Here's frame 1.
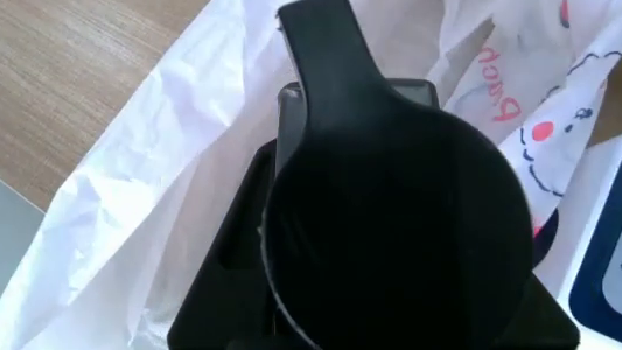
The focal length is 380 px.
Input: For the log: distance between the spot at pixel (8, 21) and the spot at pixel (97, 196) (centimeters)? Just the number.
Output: 30.7
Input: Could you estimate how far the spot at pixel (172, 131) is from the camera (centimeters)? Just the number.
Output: 13.6
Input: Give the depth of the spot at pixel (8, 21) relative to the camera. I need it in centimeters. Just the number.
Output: 33.0
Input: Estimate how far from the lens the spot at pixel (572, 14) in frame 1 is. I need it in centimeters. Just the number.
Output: 22.2
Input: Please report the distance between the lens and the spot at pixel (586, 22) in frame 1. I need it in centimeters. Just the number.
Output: 21.4
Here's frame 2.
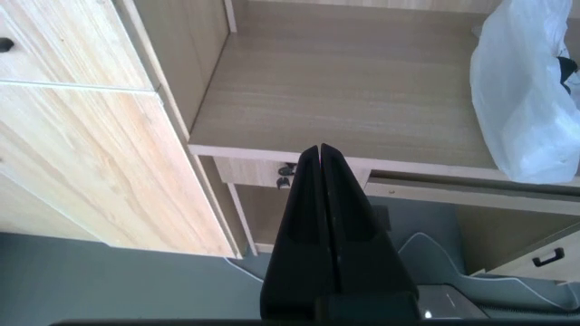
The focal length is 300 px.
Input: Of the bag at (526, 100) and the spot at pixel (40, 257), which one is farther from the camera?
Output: spot at pixel (40, 257)
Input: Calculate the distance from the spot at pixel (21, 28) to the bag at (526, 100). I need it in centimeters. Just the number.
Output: 65.4
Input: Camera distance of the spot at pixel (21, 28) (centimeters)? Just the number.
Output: 34.5
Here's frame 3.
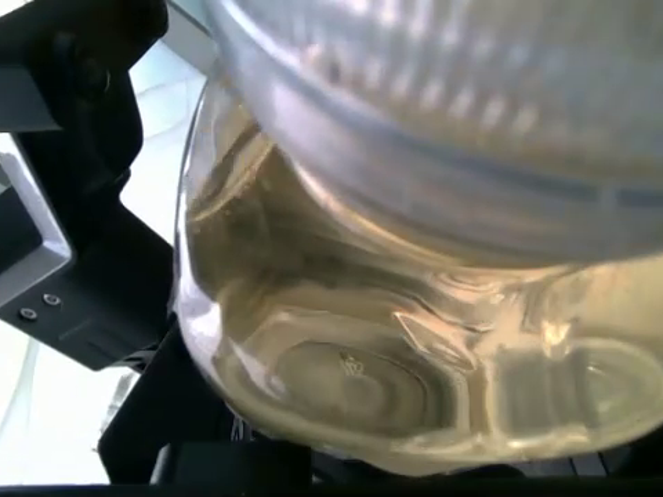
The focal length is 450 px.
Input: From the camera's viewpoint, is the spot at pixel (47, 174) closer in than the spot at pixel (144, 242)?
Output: Yes.
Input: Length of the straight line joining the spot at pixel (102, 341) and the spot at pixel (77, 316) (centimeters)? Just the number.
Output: 2.1
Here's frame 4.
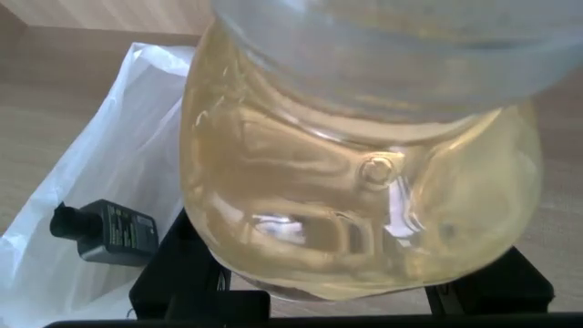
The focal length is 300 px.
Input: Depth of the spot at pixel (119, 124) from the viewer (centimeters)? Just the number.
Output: 37.6
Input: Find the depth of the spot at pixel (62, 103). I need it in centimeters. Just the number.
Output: 58.7
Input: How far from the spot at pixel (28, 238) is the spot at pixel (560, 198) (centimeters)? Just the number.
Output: 59.4
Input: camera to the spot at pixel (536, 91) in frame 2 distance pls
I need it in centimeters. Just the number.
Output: 40.0
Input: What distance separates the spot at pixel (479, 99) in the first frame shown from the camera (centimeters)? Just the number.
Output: 25.2
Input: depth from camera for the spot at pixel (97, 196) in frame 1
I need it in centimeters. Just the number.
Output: 13.4
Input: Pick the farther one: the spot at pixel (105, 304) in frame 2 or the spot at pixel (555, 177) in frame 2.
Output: spot at pixel (105, 304) in frame 2
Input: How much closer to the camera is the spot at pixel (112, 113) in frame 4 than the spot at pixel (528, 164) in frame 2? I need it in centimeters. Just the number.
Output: 6.4
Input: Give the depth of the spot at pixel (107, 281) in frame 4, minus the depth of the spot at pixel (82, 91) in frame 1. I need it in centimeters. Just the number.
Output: 10.4
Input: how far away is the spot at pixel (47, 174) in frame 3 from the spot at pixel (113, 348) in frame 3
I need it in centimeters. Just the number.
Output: 10.6
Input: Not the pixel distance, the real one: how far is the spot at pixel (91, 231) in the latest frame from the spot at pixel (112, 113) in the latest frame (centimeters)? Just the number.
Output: 13.7
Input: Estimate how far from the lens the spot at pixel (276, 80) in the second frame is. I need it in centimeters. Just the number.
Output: 59.2
